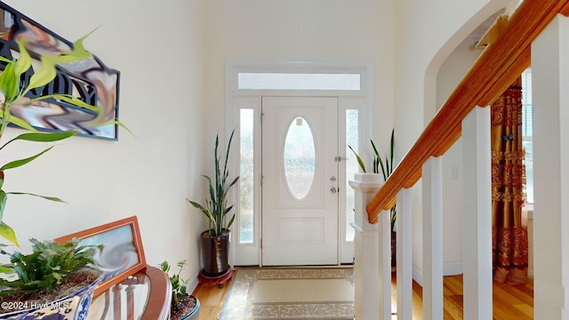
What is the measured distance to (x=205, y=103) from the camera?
2.75m

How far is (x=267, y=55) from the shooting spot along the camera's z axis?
2.77m

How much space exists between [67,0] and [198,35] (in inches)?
64.4

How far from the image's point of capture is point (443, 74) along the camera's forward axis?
98.0 inches

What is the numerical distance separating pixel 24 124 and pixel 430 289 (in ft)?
3.23

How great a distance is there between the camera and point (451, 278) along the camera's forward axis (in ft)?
7.88

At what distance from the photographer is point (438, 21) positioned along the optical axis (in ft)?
6.85

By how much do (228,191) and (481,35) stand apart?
10.2ft

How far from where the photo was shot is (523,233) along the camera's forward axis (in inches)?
91.6

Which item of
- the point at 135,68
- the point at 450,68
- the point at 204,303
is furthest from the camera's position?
the point at 450,68

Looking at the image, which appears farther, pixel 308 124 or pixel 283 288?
pixel 308 124

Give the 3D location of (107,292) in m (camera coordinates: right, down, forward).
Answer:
(-0.67, 0.50, 0.89)

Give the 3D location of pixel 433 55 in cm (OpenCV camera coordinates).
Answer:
(134, -94, 214)

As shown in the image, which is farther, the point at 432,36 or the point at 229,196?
the point at 229,196

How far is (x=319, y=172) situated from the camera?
2.83 metres

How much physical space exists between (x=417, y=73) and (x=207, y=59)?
7.47 ft

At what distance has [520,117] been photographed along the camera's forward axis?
2.34m

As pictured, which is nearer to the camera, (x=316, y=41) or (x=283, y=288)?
(x=283, y=288)

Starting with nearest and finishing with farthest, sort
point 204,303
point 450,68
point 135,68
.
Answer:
point 135,68, point 204,303, point 450,68

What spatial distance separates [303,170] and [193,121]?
134 centimetres

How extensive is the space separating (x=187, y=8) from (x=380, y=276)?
2623 mm

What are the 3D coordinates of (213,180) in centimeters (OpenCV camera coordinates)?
(-82, 24, 276)

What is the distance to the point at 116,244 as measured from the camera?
3.59 feet
